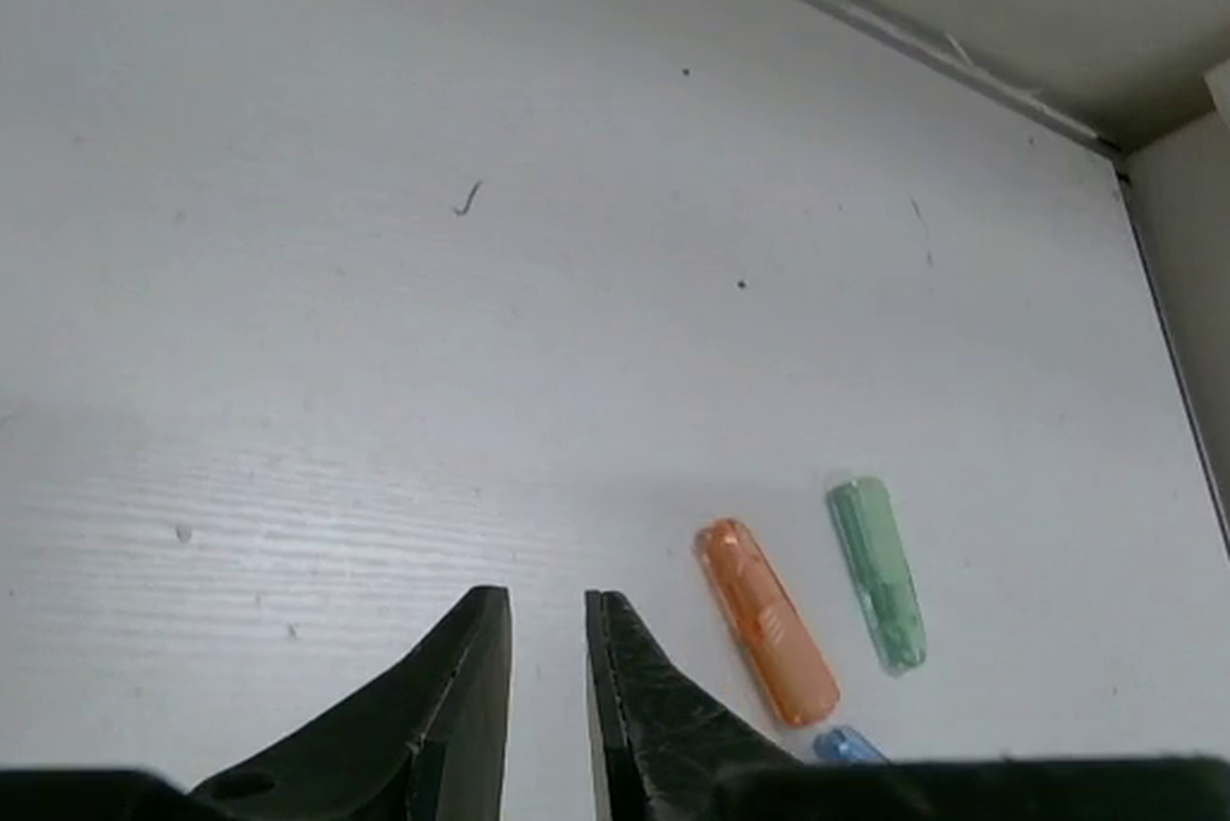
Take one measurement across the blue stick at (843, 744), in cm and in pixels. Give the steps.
Physical span ~ 2.4 cm
Edge pixels: (812, 744), (872, 744)
Apparent span = 872 - 812 = 60 px
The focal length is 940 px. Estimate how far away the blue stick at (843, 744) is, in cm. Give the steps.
Depth = focal length * physical span / apparent span = 940 * 2.4 / 60 = 37.6 cm
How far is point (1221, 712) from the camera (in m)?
0.545
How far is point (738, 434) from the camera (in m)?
0.393
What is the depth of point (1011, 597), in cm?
46.4
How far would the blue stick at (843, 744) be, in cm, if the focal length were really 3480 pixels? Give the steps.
Depth = focal length * physical span / apparent span = 3480 * 2.4 / 60 = 139.2 cm
